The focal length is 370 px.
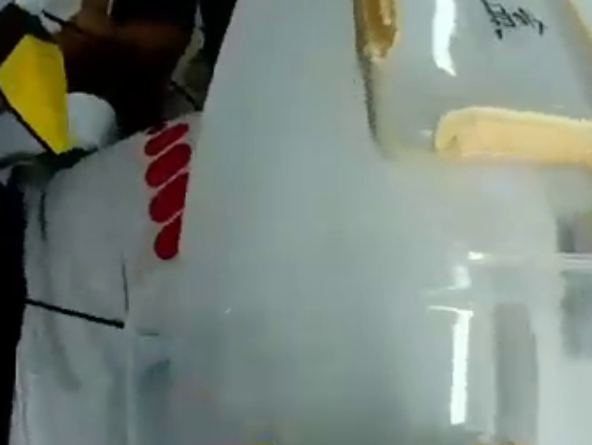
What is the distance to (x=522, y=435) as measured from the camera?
0.134m

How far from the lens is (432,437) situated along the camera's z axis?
14.0 centimetres

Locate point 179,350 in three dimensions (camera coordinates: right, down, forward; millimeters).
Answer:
(-57, 58, 164)

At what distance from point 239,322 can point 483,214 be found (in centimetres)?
12.9

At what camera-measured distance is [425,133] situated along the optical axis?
0.602ft

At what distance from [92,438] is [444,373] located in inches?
11.95

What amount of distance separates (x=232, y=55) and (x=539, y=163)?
0.190 meters

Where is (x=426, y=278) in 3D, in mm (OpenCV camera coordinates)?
(60, 25, 163)

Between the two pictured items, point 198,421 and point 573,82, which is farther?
point 573,82

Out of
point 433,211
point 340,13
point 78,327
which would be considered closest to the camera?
point 433,211

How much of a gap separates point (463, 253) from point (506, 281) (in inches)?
1.02

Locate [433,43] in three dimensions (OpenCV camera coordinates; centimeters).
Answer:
(7.6, -11.0, 19.6)

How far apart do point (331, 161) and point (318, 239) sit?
41 millimetres

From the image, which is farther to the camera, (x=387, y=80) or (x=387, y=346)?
(x=387, y=80)

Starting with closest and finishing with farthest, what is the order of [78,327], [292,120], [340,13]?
[292,120] < [340,13] < [78,327]

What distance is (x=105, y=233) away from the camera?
30.9 centimetres

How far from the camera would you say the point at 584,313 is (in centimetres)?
14.3

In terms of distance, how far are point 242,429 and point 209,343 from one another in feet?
0.140

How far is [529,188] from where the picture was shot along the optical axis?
172mm

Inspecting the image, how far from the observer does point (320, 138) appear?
190mm

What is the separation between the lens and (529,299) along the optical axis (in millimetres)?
155

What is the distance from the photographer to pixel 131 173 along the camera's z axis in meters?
0.326
